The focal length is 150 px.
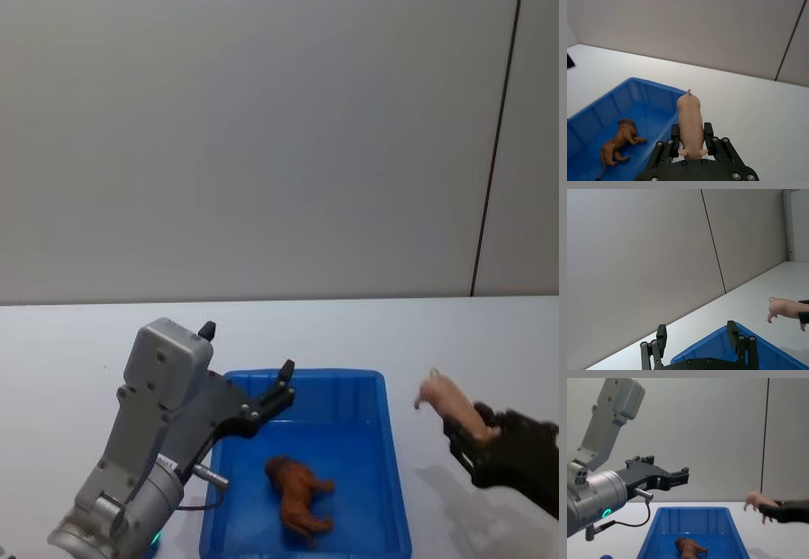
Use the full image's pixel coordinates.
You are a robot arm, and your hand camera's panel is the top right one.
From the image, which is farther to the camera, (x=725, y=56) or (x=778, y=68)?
(x=725, y=56)

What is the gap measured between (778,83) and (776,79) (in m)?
0.020

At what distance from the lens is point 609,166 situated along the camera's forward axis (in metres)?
0.263

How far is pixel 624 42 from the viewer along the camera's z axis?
644mm

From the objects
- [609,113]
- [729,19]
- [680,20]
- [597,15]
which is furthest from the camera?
[597,15]

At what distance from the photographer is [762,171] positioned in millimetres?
252

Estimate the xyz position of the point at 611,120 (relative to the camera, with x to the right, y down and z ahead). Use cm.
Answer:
(-17.3, 6.8, 33.8)

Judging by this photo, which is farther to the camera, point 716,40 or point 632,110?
point 716,40

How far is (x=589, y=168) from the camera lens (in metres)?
0.263

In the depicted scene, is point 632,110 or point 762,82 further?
point 762,82

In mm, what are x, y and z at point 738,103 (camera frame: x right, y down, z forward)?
(133, 33, 386)

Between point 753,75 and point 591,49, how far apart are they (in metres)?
0.728

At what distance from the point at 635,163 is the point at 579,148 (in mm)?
119

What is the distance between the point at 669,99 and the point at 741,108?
181mm

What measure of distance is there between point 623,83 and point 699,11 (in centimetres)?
30.5

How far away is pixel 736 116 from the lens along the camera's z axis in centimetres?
35.3

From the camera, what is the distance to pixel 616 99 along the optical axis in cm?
33.9

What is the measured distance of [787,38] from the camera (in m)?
0.384

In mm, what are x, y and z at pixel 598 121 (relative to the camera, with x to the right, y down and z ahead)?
(-186, 65, 310)

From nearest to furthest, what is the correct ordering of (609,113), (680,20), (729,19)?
(609,113) → (729,19) → (680,20)

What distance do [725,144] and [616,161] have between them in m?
0.201

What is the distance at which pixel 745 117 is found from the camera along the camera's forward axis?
13.71 inches

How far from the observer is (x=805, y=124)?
0.323 meters
